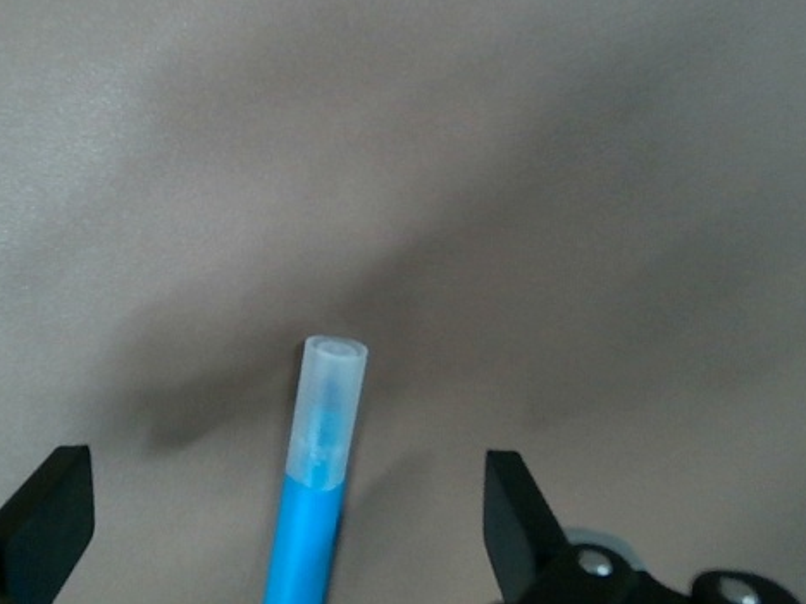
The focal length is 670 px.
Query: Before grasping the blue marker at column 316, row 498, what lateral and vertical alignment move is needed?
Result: Right by 0 cm, down by 1 cm
